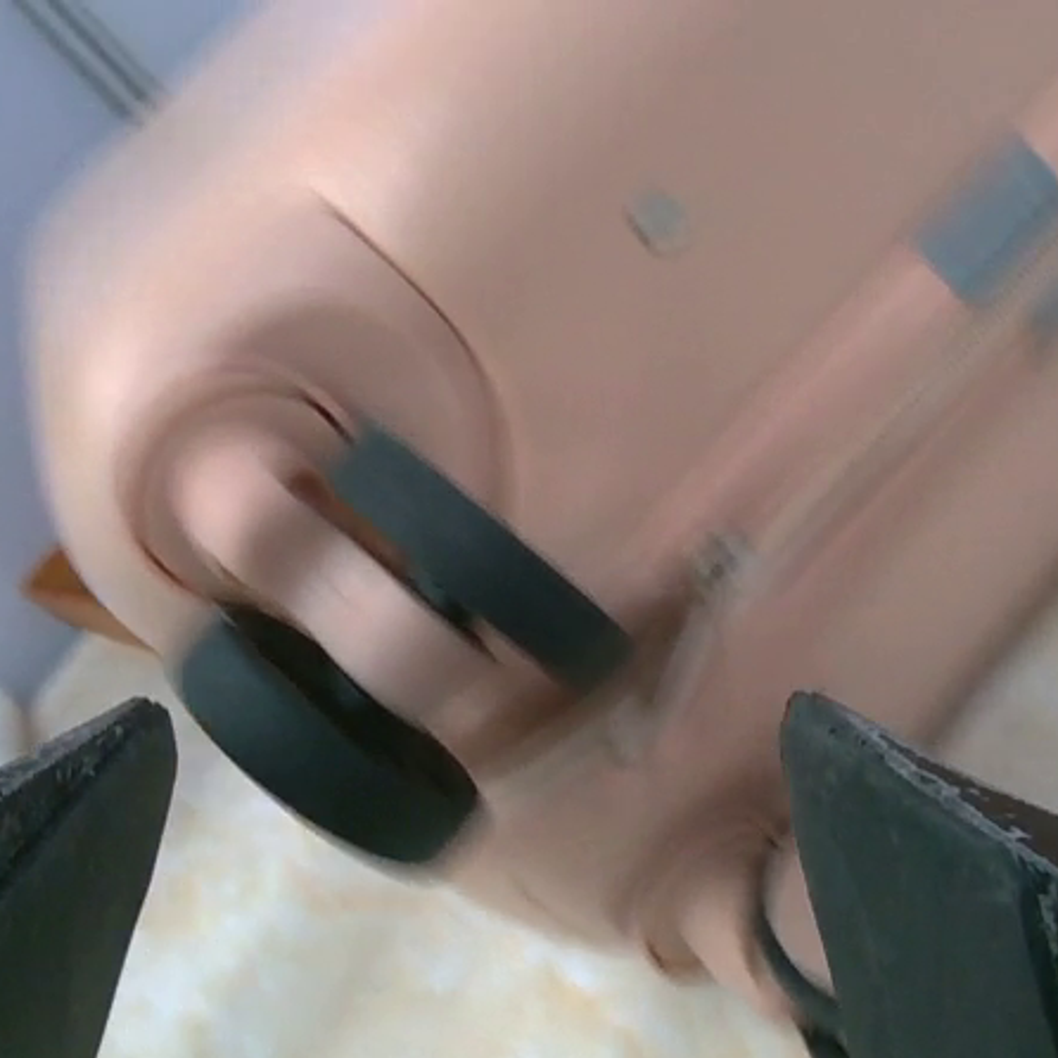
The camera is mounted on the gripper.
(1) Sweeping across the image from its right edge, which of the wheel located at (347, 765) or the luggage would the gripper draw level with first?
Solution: the luggage
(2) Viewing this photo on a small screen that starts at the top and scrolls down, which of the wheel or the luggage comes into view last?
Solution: the wheel
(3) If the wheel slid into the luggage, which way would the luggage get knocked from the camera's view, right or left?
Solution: right
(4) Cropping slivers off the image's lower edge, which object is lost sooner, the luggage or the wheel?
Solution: the wheel
